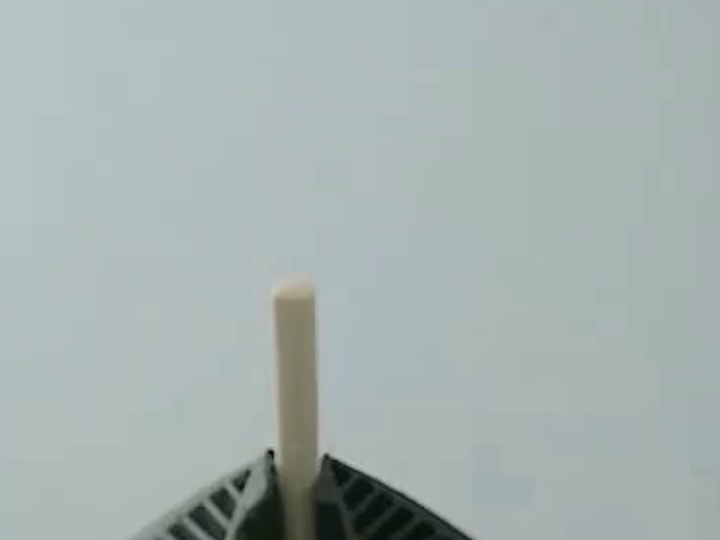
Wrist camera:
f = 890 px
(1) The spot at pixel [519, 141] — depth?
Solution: 17.9 inches
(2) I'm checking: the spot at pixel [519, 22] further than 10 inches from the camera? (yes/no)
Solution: yes
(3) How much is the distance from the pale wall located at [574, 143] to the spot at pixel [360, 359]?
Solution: 6.1 inches
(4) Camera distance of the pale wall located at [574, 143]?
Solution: 17.9 inches
